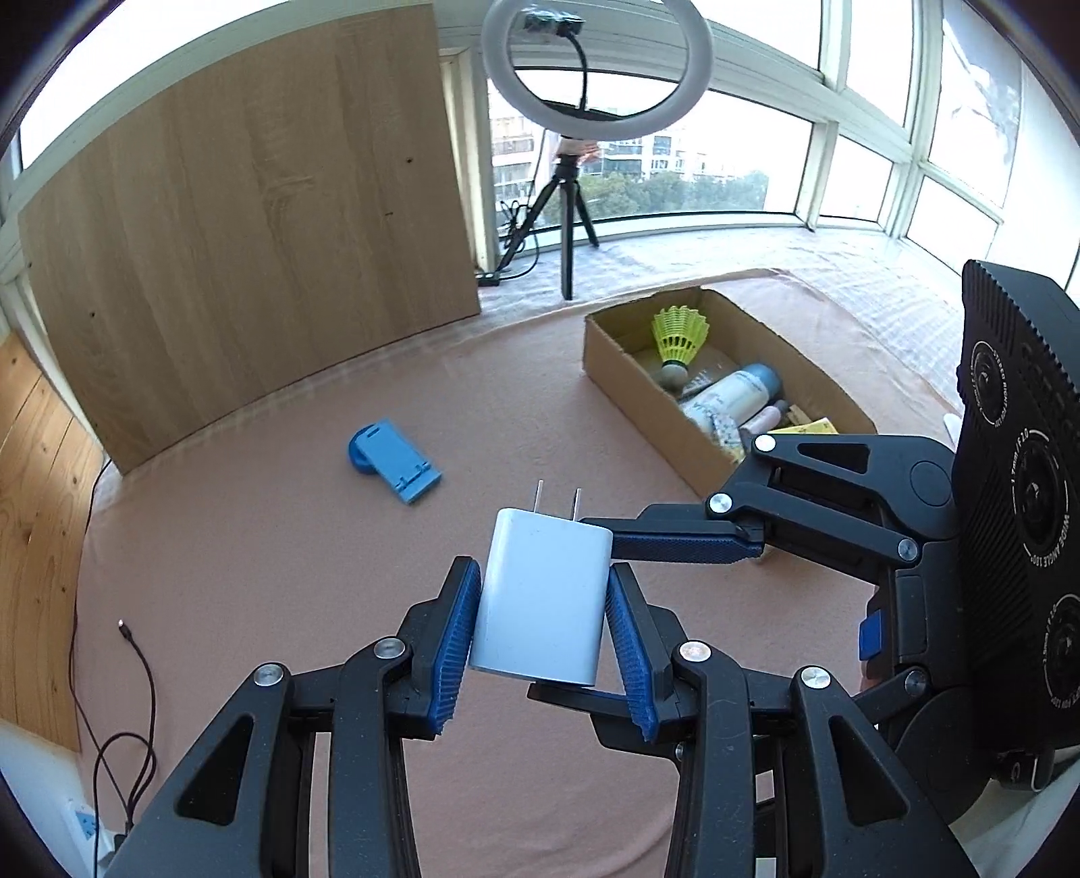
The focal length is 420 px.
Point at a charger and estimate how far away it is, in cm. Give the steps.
Position in the image: (545, 580)
Edges: (485, 573), (606, 590)
Apparent span = sqrt((606 - 485)**2 + (590 - 573)**2) = 122 px
Real span ~ 3.3 cm
Distance = focal length * real span / apparent span = 420 * 3.3 / 122 = 11.4 cm
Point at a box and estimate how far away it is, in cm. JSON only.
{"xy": [628, 327], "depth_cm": 39.9}
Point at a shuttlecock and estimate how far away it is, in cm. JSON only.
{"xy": [680, 330], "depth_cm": 37.9}
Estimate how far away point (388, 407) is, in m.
0.392
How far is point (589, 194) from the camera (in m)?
0.609
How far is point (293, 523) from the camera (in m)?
0.309
